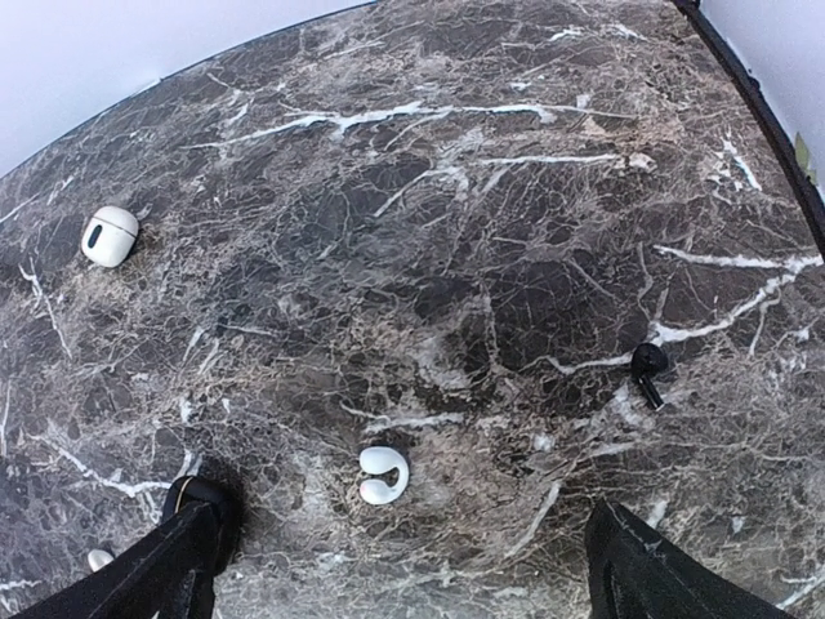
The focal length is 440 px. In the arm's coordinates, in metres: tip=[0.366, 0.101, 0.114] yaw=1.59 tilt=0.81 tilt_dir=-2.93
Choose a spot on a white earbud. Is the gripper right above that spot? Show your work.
White earbud: at (379, 461)
Going straight down, the gripper lands at: (448, 499)
Gap right in the image ≈ -0.030 m
Gap up in the image ≈ 0.020 m
Image right, in the arm's axes = (cos(yaw), sin(yaw)) = (cos(1.59), sin(1.59)) = (-0.019, 1.000)
Image up, in the arm's axes = (-sin(yaw), cos(yaw)) = (-1.000, -0.019)
Move = gap right * image right + gap up * image up = -0.030 * (-0.019, 1.000) + 0.020 * (-1.000, -0.019) = (-0.019, -0.030) m
New position = tip + move = (0.366, 0.101) + (-0.019, -0.030) = (0.347, 0.071) m
Distance to move = sqrt((-0.019)^2 + (-0.030)^2) = 0.036 m
Lined up (within 0.02 m)? 0.036 >= 0.02, so no
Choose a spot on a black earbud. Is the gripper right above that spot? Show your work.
Black earbud: at (649, 361)
Going straight down, the gripper lands at: (448, 499)
Gap right in the image ≈ 0.096 m
Gap up in the image ≈ 0.056 m
Image right, in the arm's axes = (cos(yaw), sin(yaw)) = (cos(1.59), sin(1.59)) = (-0.019, 1.000)
Image up, in the arm's axes = (-sin(yaw), cos(yaw)) = (-1.000, -0.019)
Move = gap right * image right + gap up * image up = 0.096 * (-0.019, 1.000) + 0.056 * (-1.000, -0.019) = (-0.058, 0.095) m
New position = tip + move = (0.366, 0.101) + (-0.058, 0.095) = (0.308, 0.196) m
Distance to move = sqrt((-0.058)^2 + 0.095^2) = 0.111 m
Lined up (within 0.02 m)? 0.111 >= 0.02, so no
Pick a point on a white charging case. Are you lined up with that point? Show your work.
White charging case: at (110, 235)
Going straight down, the gripper lands at: (448, 499)
Gap right in the image ≈ -0.231 m
Gap up in the image ≈ 0.161 m
Image right, in the arm's axes = (cos(yaw), sin(yaw)) = (cos(1.59), sin(1.59)) = (-0.019, 1.000)
Image up, in the arm's axes = (-sin(yaw), cos(yaw)) = (-1.000, -0.019)
Move = gap right * image right + gap up * image up = -0.231 * (-0.019, 1.000) + 0.161 * (-1.000, -0.019) = (-0.157, -0.234) m
New position = tip + move = (0.366, 0.101) + (-0.157, -0.234) = (0.209, -0.133) m
Distance to move = sqrt((-0.157)^2 + (-0.234)^2) = 0.282 m
Lined up (within 0.02 m)? 0.282 >= 0.02, so no
